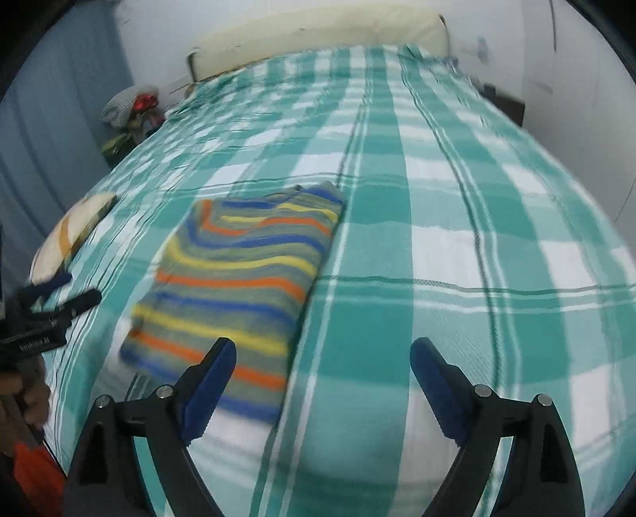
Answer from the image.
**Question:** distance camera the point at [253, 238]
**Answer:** 280 mm

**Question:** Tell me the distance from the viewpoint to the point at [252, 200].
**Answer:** 326 mm

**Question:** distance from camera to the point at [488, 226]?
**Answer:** 244 mm

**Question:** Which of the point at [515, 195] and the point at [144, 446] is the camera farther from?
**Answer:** The point at [515, 195]

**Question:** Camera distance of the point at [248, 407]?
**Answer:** 162 mm

